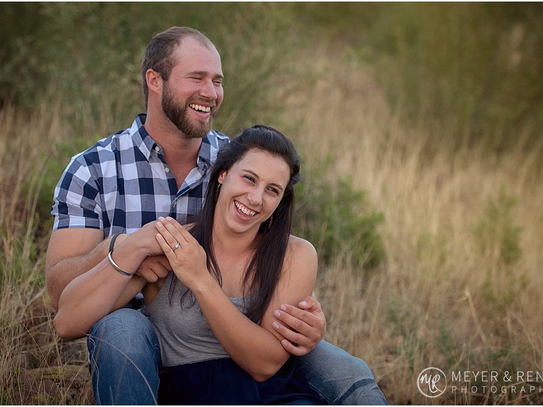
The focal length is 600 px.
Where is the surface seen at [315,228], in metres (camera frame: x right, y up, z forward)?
(0.37, -0.22, 5.16)

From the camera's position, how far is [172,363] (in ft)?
8.34

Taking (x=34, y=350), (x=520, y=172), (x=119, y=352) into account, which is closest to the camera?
(x=119, y=352)

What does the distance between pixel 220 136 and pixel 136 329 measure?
1.48 metres

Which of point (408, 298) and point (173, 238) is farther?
point (408, 298)

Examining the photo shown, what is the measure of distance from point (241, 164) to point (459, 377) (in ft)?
6.75

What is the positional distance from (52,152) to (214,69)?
2102 mm

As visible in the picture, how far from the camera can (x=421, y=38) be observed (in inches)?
348

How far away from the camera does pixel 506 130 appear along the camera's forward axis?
8.48m

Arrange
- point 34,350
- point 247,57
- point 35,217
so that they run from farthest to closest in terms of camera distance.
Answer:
point 247,57 → point 35,217 → point 34,350

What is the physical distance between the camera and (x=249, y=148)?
2.68m

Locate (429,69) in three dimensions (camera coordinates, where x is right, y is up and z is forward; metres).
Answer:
(2.30, 1.96, 8.76)

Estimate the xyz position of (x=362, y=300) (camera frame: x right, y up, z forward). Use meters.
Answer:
(0.69, -0.74, 4.54)

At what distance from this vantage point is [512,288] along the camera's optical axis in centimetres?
509

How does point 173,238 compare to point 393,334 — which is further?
point 393,334

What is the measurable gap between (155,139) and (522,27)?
694 centimetres

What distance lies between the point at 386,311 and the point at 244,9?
12.0 feet

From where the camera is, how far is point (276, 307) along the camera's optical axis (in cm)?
254

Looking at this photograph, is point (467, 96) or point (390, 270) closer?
point (390, 270)

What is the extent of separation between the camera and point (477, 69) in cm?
841

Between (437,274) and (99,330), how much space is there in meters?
3.38

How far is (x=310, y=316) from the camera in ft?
8.09

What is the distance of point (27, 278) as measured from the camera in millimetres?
3388
